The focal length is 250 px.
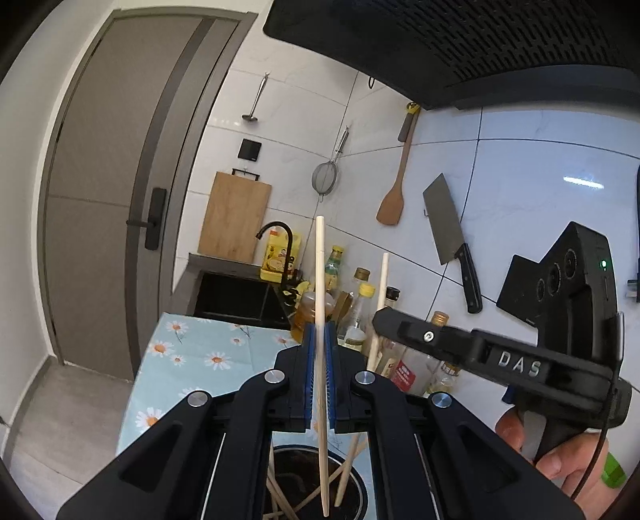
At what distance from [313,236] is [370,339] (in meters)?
0.719

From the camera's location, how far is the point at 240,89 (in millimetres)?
849

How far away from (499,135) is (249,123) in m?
0.959

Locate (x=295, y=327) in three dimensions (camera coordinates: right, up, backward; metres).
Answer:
(-0.075, -0.170, -0.690)

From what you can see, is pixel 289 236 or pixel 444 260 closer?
pixel 444 260

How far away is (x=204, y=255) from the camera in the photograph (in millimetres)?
1019

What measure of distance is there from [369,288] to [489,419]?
34.9 centimetres

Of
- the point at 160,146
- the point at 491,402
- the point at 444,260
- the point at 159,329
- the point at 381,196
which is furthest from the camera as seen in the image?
the point at 160,146

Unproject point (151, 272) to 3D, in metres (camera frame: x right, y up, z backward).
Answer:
(-0.815, -0.021, -0.976)

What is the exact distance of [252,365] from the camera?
0.520 meters

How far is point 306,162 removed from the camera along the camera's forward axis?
3.483 feet

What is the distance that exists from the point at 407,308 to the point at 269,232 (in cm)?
75.6

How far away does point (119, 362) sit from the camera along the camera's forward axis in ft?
3.343

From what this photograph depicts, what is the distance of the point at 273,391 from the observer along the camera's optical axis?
0.238ft

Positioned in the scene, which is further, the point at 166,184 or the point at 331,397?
the point at 166,184

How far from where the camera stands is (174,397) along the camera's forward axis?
340 mm

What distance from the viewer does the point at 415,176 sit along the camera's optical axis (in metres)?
0.566

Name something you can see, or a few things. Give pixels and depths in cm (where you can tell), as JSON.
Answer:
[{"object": "dark round holder", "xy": [296, 476]}, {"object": "cutting board", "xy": [236, 216], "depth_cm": 102.0}, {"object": "pale wooden chopstick", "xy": [320, 272], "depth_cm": 13.8}, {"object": "wooden spatula", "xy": [394, 200], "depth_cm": 61.6}, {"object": "hood", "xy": [460, 44]}, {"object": "black tap", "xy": [289, 247], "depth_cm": 100.3}]
